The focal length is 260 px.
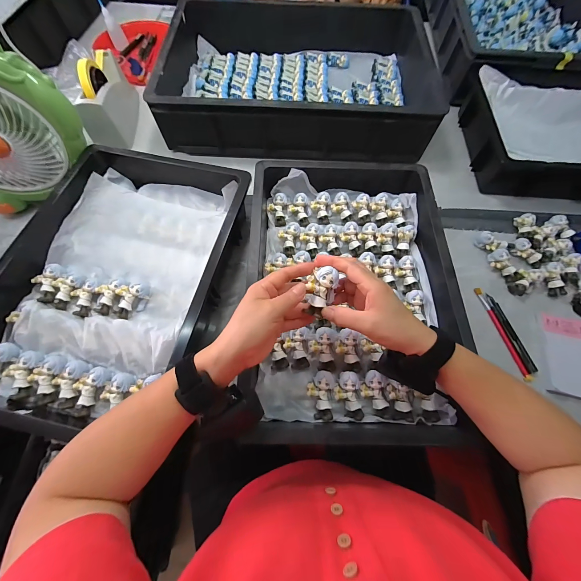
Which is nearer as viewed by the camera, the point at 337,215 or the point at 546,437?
the point at 546,437

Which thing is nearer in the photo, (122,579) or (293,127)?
(122,579)

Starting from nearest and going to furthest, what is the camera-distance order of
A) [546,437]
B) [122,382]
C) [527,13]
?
[546,437] < [122,382] < [527,13]

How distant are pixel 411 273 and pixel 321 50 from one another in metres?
0.708

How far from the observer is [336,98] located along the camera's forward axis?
64.4cm

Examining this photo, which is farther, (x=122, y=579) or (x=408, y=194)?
(x=408, y=194)

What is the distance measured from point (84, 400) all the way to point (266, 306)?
304 mm

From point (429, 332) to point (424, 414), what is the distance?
0.515 feet

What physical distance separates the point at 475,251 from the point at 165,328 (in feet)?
1.877

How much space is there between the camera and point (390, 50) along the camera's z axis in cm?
69.7

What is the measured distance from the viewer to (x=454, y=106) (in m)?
0.668

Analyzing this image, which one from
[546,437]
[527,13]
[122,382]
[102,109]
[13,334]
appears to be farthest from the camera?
[527,13]

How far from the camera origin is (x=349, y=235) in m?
0.468

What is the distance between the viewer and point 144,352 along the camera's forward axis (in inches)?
14.78

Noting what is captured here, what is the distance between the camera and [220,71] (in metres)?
0.677

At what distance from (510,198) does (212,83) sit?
0.752 m

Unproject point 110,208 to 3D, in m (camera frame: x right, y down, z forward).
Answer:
(-0.338, -0.153, 0.488)

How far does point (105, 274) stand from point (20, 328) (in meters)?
0.139

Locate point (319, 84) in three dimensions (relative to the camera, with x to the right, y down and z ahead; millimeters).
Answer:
(73, -524, 663)

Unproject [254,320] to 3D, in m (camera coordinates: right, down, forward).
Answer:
(-0.036, 0.030, 0.258)

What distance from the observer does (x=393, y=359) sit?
1.119ft

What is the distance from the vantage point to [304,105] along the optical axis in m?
0.511

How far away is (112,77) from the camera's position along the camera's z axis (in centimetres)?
60.1
